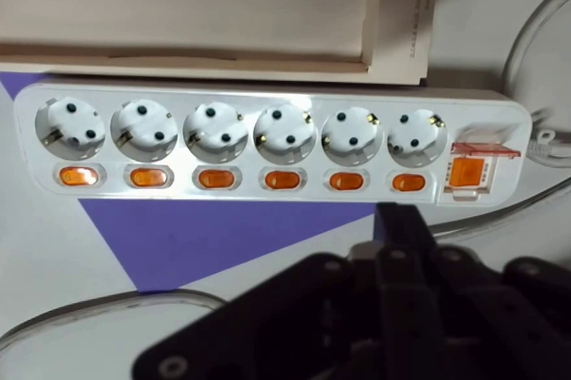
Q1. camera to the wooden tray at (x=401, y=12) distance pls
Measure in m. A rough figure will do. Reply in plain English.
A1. The wooden tray at (x=401, y=12) is at a depth of 0.28m.

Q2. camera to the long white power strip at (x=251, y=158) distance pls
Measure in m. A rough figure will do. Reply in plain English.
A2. The long white power strip at (x=251, y=158) is at a depth of 0.30m.

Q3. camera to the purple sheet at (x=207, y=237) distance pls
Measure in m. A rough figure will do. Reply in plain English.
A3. The purple sheet at (x=207, y=237) is at a depth of 0.36m.

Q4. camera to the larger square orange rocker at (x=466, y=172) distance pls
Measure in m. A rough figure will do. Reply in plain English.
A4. The larger square orange rocker at (x=466, y=172) is at a depth of 0.32m.

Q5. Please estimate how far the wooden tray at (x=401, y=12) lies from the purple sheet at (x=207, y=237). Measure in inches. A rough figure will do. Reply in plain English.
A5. Measured point to point, the wooden tray at (x=401, y=12) and the purple sheet at (x=207, y=237) are 8in apart.

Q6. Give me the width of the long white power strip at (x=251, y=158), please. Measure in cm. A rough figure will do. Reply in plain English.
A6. A gripper closing on the long white power strip at (x=251, y=158) needs an opening of about 7cm.

